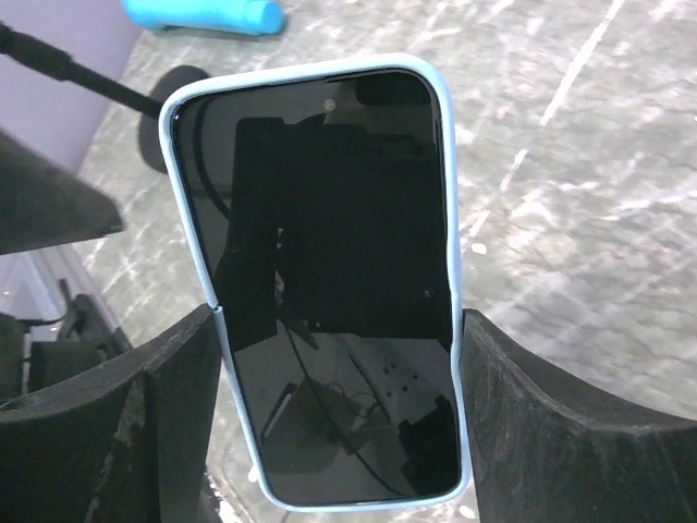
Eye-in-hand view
### please estimate depth for the spot at (577, 141)
Options: 11.6 centimetres | 16.9 centimetres | 24.6 centimetres
24.6 centimetres

### How long would a straight line from the spot at (180, 270) to the black phone at (328, 272) be?
Options: 4.6 centimetres | 33.6 centimetres | 8.9 centimetres | 17.3 centimetres
33.6 centimetres

### depth of the black phone at (328, 272)
Options: 27.6 centimetres | 13.4 centimetres
13.4 centimetres

